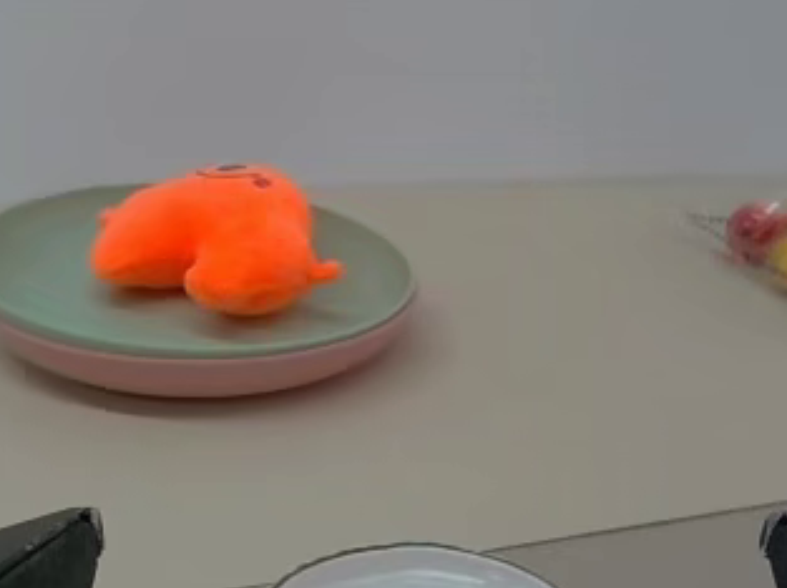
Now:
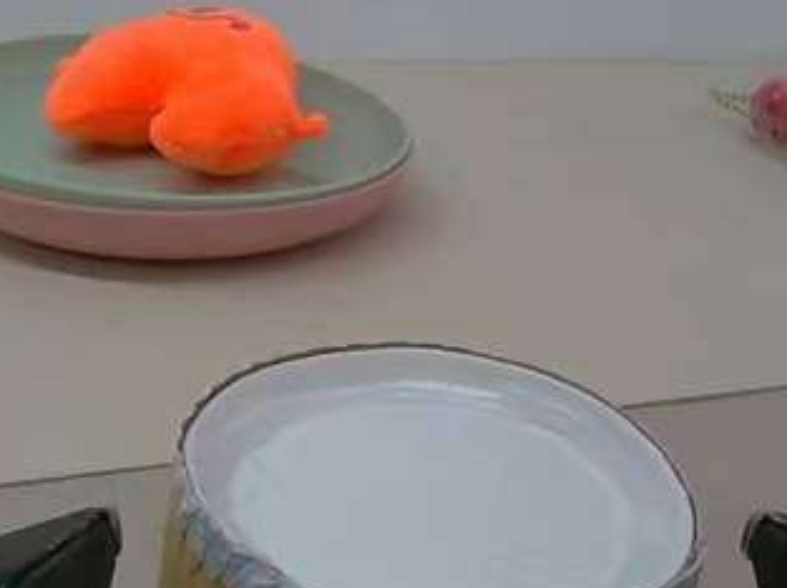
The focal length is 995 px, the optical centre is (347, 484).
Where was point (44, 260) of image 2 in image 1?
[92, 399]
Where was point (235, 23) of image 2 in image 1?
[257, 180]
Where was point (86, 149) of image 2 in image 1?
[129, 293]
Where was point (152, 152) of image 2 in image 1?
[186, 297]
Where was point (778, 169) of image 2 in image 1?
[751, 289]
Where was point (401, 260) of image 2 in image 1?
[407, 391]
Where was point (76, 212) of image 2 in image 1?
[124, 362]
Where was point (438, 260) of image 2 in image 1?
[441, 391]
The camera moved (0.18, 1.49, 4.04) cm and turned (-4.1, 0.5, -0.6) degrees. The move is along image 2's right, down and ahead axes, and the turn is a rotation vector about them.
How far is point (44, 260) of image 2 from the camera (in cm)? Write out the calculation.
Match in image 1: (92, 399)
Lens distortion: small
Corrected for the turn = (92, 399) rotated by (4.1, -0.5, 0.6) degrees = (82, 324)
Shift in y = 324 - 260 = 64 px
Pixels from centre = 324 - 484 = -160 px
Depth = (focal length * move down - pixels from centre * move ahead) / shift = (995 * 1.49 - (-160) * 4.04) / 64 = (1482.55 - (-646.4)) / 64 = 2128.95 / 64 = 33.3 cm
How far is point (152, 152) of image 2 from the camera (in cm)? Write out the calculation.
Match in image 1: (186, 297)
Lens distortion: small
Corrected for the turn = (186, 297) rotated by (4.1, -0.5, 0.6) degrees = (177, 220)
Shift in y = 220 - 152 = 68 px
Pixels from centre = 220 - 484 = -264 px
Depth = (focal length * move down - pixels from centre * move ahead) / shift = (995 * 1.49 - (-264) * 4.04) / 68 = (1482.55 - (-1066.56)) / 68 = 2549.11 / 68 = 37.5 cm
